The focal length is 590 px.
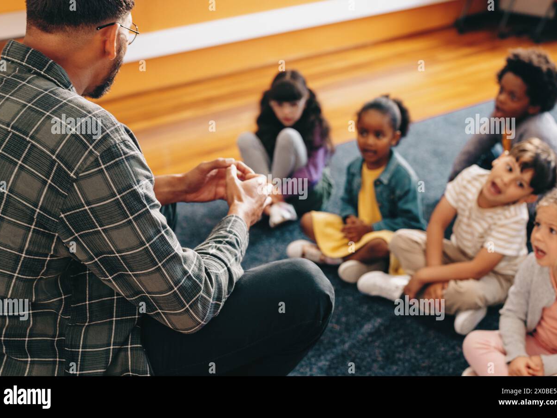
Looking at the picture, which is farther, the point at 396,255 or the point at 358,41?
the point at 358,41

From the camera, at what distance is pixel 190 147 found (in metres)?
2.86

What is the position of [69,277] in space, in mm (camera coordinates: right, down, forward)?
(-346, 114, 974)

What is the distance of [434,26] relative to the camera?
4632 millimetres

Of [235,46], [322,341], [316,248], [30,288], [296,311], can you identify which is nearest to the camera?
[30,288]

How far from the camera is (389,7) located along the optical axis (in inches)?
164

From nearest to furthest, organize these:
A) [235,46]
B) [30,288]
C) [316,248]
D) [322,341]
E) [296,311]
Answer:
[30,288] → [296,311] → [322,341] → [316,248] → [235,46]

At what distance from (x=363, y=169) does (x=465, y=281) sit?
543 millimetres

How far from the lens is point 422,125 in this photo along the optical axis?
292 cm

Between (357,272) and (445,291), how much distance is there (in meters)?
0.30

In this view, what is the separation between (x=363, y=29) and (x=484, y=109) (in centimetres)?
153

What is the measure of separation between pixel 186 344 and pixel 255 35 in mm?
2936

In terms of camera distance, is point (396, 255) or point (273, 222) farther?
point (273, 222)

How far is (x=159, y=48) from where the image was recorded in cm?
334

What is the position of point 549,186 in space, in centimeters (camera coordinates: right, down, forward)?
(72, -6, 155)

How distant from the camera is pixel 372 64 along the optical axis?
393 cm

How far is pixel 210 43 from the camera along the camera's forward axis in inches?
138

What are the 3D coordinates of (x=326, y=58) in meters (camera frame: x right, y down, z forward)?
(0.34, -1.04, 4.06)

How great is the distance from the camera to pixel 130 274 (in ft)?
2.94

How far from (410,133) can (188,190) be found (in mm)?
1706

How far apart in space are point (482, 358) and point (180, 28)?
2654 millimetres

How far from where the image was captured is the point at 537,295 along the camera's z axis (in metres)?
1.34

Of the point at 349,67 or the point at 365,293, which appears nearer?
the point at 365,293
